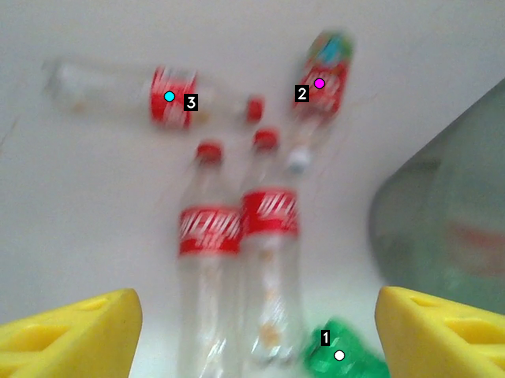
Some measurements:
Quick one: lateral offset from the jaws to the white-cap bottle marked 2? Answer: right 7.8 centimetres
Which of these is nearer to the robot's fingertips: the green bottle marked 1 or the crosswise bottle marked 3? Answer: the green bottle
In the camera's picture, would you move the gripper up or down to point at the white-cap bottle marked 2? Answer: up
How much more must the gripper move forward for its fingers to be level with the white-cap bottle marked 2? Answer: roughly 32.7 centimetres
